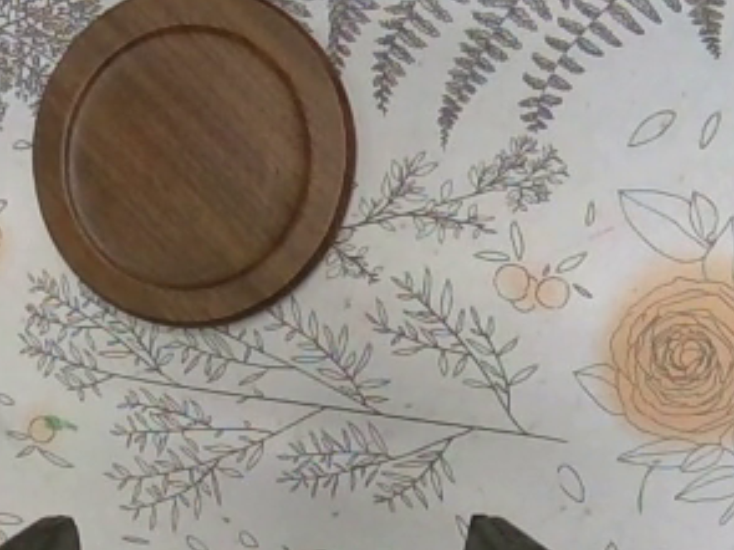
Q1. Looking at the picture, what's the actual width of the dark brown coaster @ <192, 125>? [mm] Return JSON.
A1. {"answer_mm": 89}

